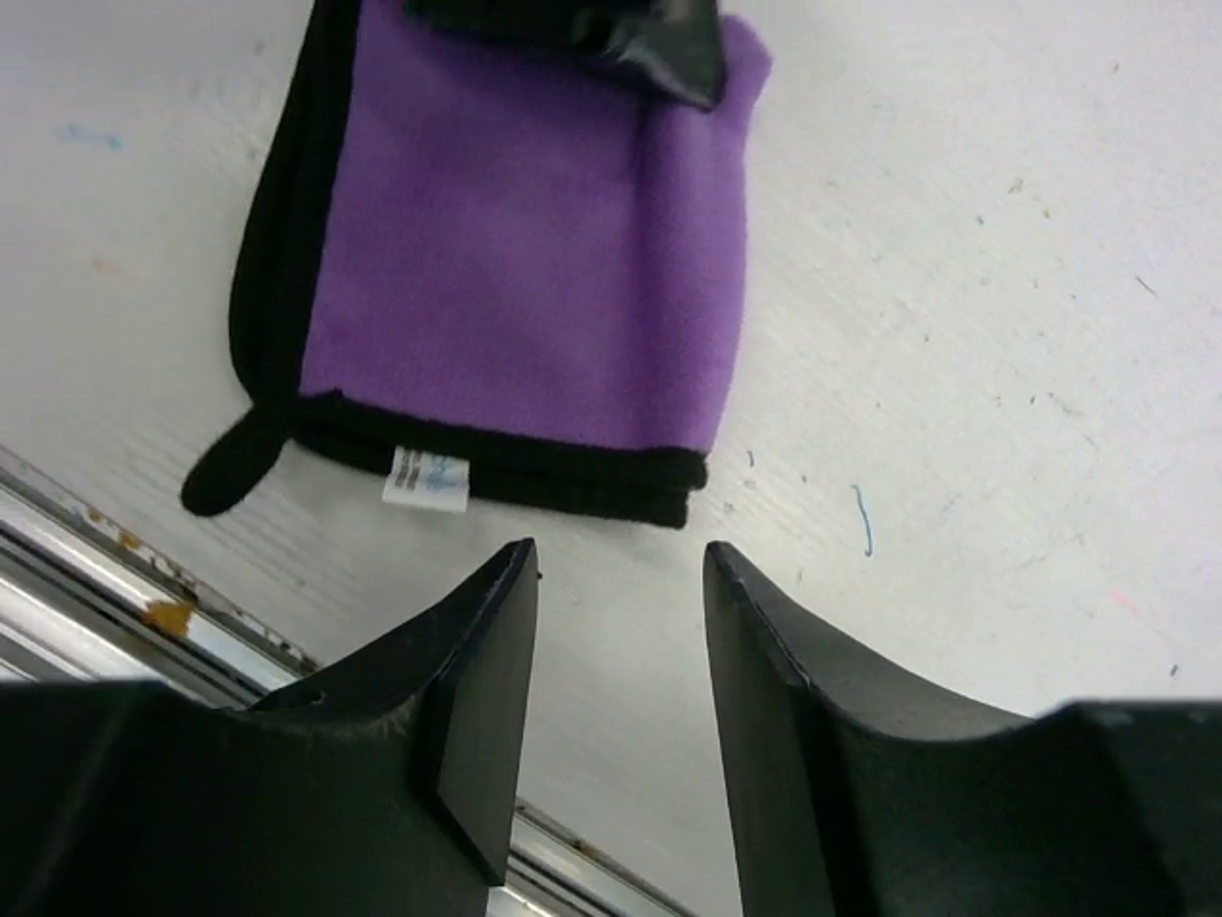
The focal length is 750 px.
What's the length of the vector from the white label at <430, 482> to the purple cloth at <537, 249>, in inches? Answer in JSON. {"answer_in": 2.9}
